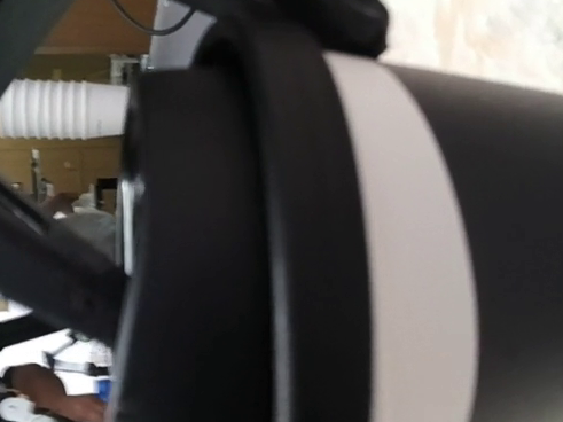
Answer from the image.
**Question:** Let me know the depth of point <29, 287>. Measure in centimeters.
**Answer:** 7.0 cm.

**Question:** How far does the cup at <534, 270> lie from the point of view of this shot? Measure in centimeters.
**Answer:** 7.1 cm.

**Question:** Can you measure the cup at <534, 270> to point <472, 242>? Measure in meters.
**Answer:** 0.010 m.

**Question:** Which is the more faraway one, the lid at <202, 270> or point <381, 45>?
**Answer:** Point <381, 45>.

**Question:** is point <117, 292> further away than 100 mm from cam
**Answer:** No.

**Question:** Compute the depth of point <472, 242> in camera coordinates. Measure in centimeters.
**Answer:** 6.8 cm.

